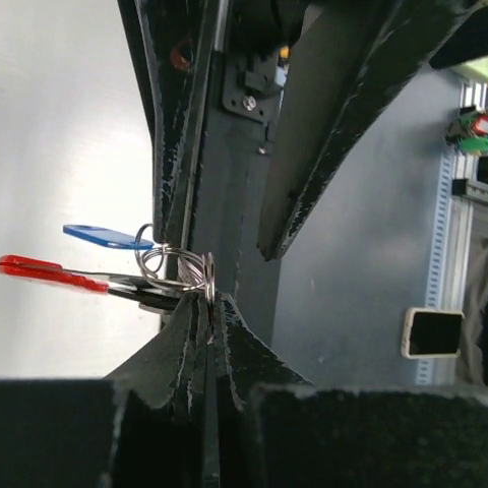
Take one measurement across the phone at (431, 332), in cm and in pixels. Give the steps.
Physical span ≈ 7.8 cm
Edge pixels: (429, 357), (434, 310)
Span in the image = sqrt((434 - 429)^2 + (357 - 310)^2) = 47 px
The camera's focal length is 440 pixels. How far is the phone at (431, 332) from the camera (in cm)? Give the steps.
Distance = focal length * physical span / span in the image = 440 * 7.8 / 47 = 73.0 cm
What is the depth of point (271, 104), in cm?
51.5
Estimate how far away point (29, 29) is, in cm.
36.9
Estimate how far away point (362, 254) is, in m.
0.63
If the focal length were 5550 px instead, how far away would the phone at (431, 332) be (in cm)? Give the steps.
Distance = focal length * physical span / span in the image = 5550 * 7.8 / 47 = 921.1 cm
